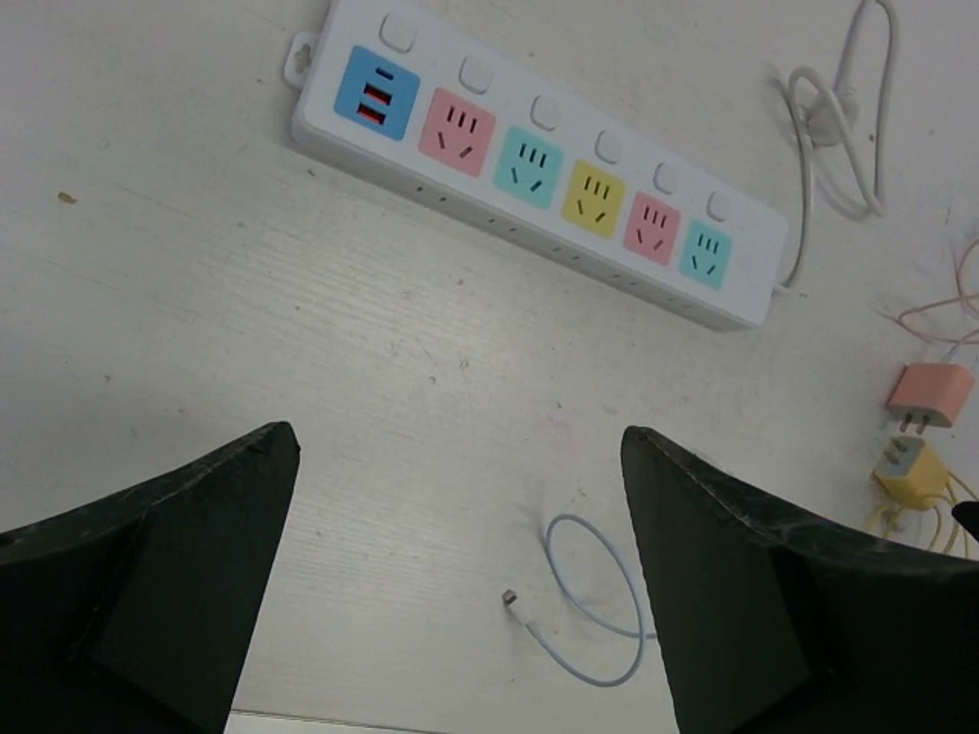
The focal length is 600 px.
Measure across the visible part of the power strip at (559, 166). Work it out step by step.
Physical size: about 30.9 cm
Edges: (291, 48), (777, 262)
Apparent size = sqrt((777 - 291)^2 + (262 - 48)^2) = 531 px
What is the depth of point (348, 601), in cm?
31.7
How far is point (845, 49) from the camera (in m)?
0.442
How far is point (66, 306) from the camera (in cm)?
26.1
